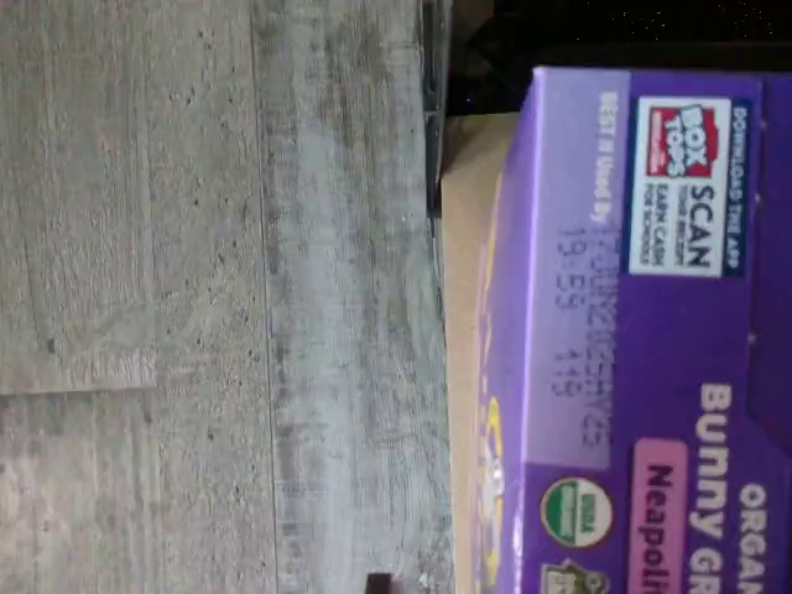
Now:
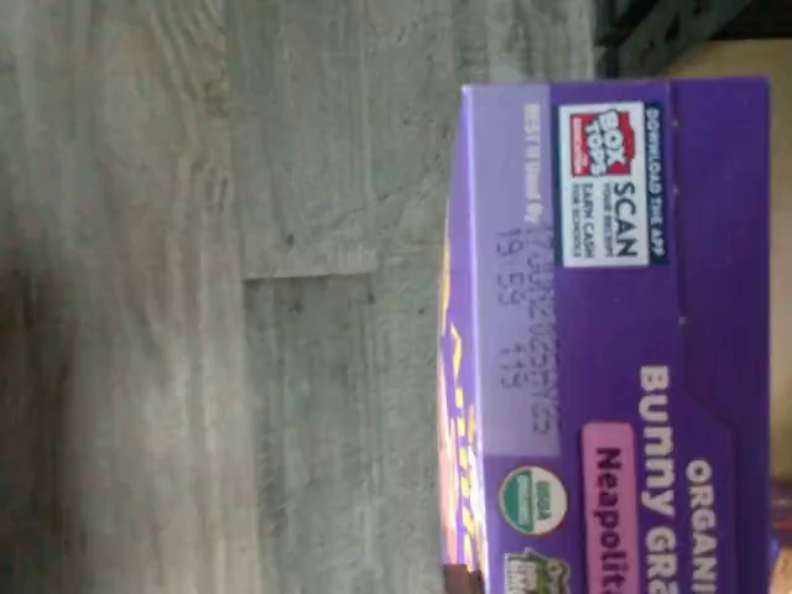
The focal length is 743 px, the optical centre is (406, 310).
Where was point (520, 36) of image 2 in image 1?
[335, 100]
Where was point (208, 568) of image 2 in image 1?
out of view
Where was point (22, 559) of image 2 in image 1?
out of view
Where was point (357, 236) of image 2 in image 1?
[132, 342]
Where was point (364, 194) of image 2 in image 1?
[143, 290]
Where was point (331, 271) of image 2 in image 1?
[99, 385]
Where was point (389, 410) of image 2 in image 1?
[168, 562]
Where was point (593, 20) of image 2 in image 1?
[424, 80]
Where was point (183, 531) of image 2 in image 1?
out of view
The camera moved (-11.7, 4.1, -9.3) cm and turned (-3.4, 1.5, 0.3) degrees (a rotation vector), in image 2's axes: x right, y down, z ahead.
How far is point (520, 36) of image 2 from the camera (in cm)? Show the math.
In image 1: (335, 100)
Lens distortion: small
Without the rotation = (335, 100) rotated by (3.4, -1.5, -0.3) degrees = (313, 51)
Shift in x = 313 - 520 = -207 px
Pixels from centre = 313 - 406 = -93 px
Depth = (focal length * move right - pixels from centre * move ahead) / shift = (743 * (-11.7) - (-93) * (-9.3)) / (-207) = (-8693.1 - 864.9) / (-207) = -9558 / (-207) = 46.2 cm
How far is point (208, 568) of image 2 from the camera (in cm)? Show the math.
In image 1: out of view, so can't triangulate
Depth ~ 47.5 cm
